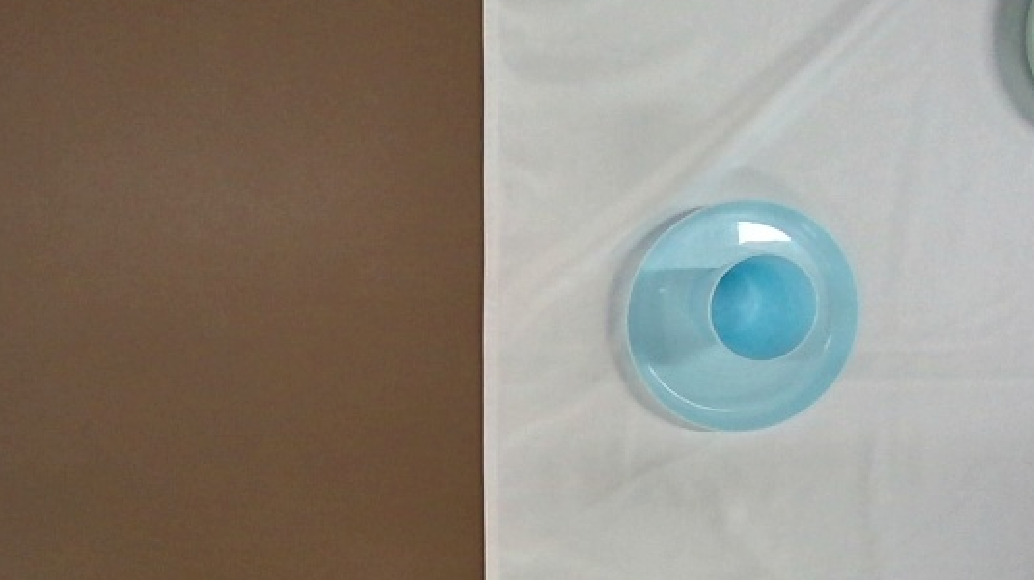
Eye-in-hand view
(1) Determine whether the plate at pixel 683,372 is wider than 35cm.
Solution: no
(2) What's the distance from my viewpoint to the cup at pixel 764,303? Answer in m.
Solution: approximately 0.595m
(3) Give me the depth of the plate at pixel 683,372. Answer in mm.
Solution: approximately 610mm
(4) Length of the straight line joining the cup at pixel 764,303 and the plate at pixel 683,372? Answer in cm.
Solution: approximately 8.3cm
